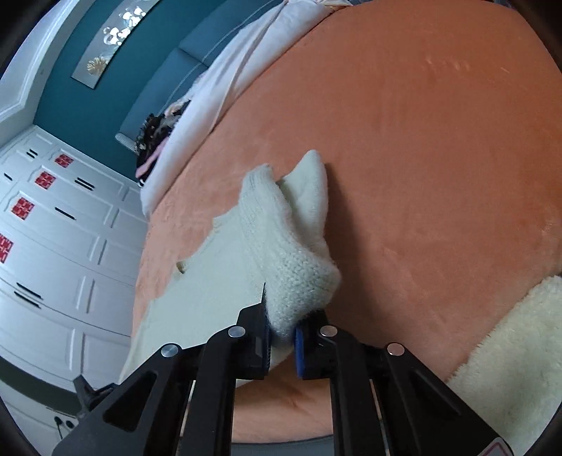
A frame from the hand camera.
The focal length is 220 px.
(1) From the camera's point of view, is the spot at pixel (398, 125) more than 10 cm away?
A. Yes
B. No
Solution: A
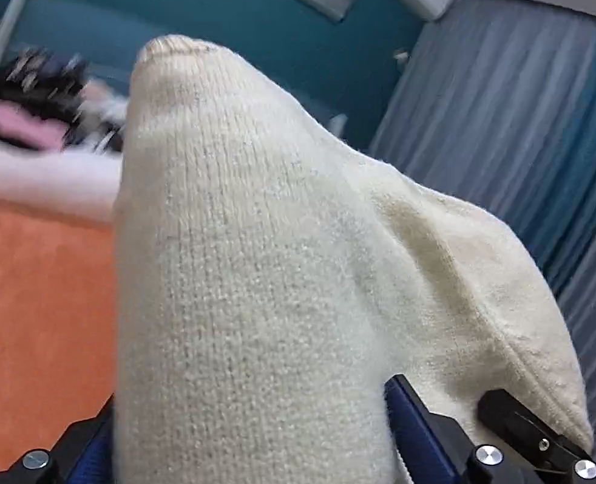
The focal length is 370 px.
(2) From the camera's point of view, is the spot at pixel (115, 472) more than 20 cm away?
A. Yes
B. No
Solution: B
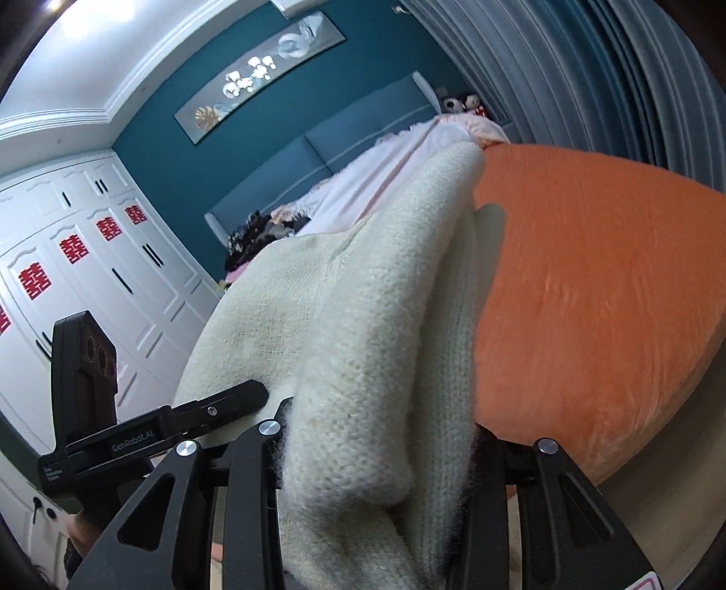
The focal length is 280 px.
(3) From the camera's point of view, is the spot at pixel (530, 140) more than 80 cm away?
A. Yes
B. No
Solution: A
